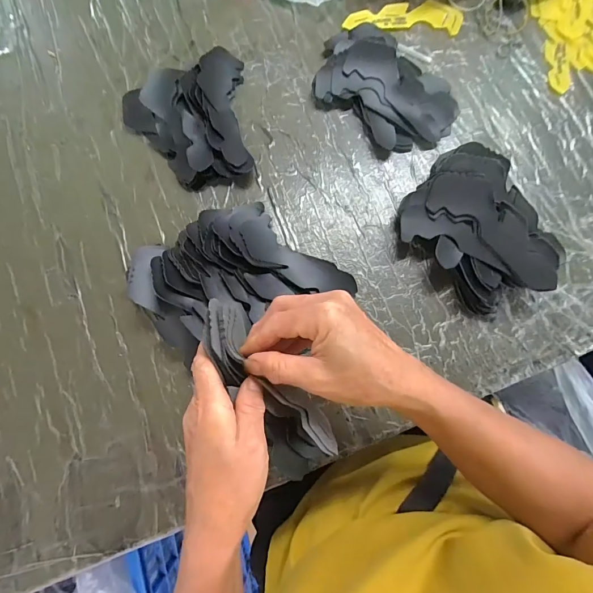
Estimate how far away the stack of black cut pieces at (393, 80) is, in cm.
42.5
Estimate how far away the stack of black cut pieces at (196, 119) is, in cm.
42.9
